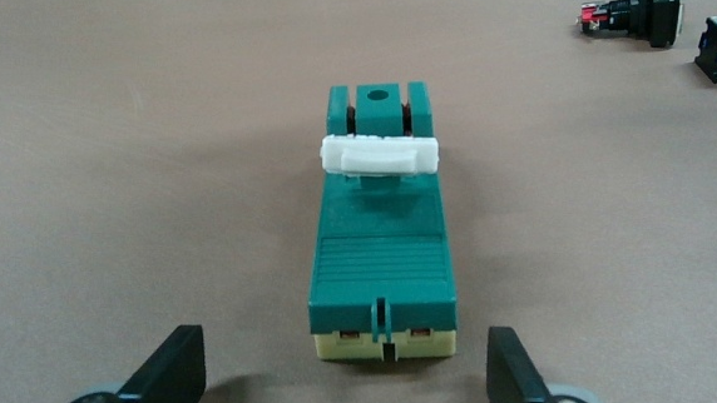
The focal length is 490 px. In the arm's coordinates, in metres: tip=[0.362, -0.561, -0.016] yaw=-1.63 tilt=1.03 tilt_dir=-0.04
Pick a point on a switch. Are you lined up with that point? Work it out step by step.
Switch: at (382, 242)
Spot straight below the gripper: (345, 355)
Offset right in the picture ≈ 0.015 m
Offset up in the picture ≈ 0.016 m
Picture right, in the arm's axes = (cos(yaw), sin(yaw)) = (cos(-1.63), sin(-1.63)) = (-0.059, -0.998)
Picture up, in the arm's axes = (-sin(yaw), cos(yaw)) = (0.998, -0.059)
Move = offset right × picture right + offset up × picture up = 0.015 × (-0.059, -0.998) + 0.016 × (0.998, -0.059) = (0.015, -0.016) m
Target = tip + move = (0.362, -0.561) + (0.015, -0.016) = (0.377, -0.577) m
Length of the move = √(0.015² + (-0.016)²) = 0.022 m
Lined up (within 0.02 m)? 0.022 ≥ 0.02, so no
